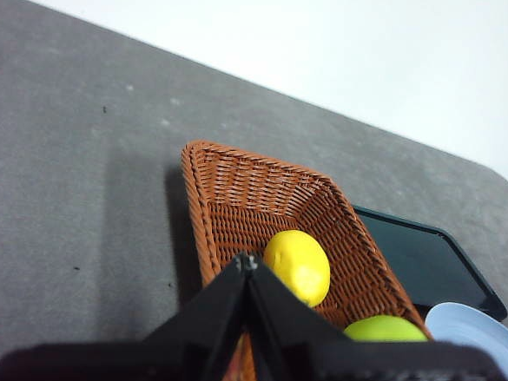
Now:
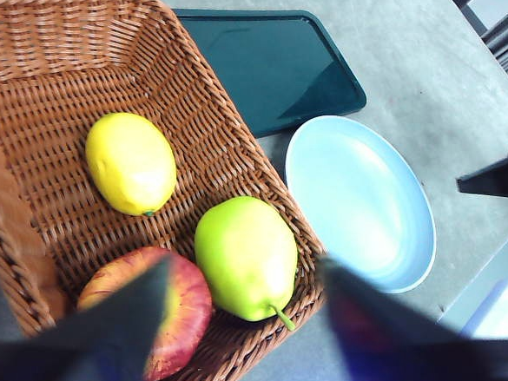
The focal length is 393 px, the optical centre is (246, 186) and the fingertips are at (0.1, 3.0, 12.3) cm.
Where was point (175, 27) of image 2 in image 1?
[340, 196]
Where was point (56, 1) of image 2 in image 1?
[267, 163]
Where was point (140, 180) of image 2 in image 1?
[305, 272]
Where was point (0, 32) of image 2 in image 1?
[230, 172]
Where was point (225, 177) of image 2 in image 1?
[367, 311]
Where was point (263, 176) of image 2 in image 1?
[405, 314]
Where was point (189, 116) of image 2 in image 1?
[340, 259]
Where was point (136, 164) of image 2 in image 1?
[304, 260]
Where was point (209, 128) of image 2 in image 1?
[357, 269]
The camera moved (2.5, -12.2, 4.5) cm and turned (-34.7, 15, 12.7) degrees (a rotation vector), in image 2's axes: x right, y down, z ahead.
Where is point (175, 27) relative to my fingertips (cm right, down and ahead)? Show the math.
In image 1: (340, 196)
Lens distortion: small
Without the rotation = (340, 196) rotated by (34.7, -15, -12.7) degrees = (210, -81)
Shift in y = -81 − 27 = -108 px
Pixels from centre = -81 − 186 = -267 px
Depth = (focal length × move down − pixels from centre × move ahead) ÷ shift = (393 × (-12.2) − (-267) × 4.5) ÷ (-108) = (-4794.6 − (-1201.5)) ÷ (-108) = -3593.1 ÷ (-108) = 33.3 cm
Right of the camera = (x − centre x) × depth ÷ focal length = (175 − 246) × 33.3 ÷ 393 = -6.0 cm
Down from the camera = (y − centre y) × depth ÷ focal length = (27 − 186) × 33.3 ÷ 393 = -13.5 cm
From the fingertips = (right, down, depth) − fingertips = (-6.0, -13.5, 33.3) − (0.1, 3.0, 12.3) = (-6.1, -16.5, 21.0) cm
Would closing now pinch that exact spot? no
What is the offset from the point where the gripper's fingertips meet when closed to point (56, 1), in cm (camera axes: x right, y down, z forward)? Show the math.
In image 1: (267, 163)
Lens distortion: small
Without the rotation = (267, 163) rotated by (34.7, -15, -12.7) degrees = (111, -118)
Shift in y = -118 − 1 = -119 px
Pixels from centre = -118 − 186 = -304 px
Depth = (focal length × move down − pixels from centre × move ahead) ÷ shift = (393 × (-12.2) − (-304) × 4.5) ÷ (-119) = (-4794.6 − (-1368)) ÷ (-119) = -3426.6 ÷ (-119) = 28.8 cm
Right of the camera = (x − centre x) × depth ÷ focal length = (56 − 246) × 28.8 ÷ 393 = -13.9 cm
Down from the camera = (y − centre y) × depth ÷ focal length = (1 − 186) × 28.8 ÷ 393 = -13.6 cm
From the fingertips = (right, down, depth) − fingertips = (-13.9, -13.6, 28.8) − (0.1, 3.0, 12.3) = (-14.0, -16.6, 16.5) cm
Would closing now pinch that exact spot? no
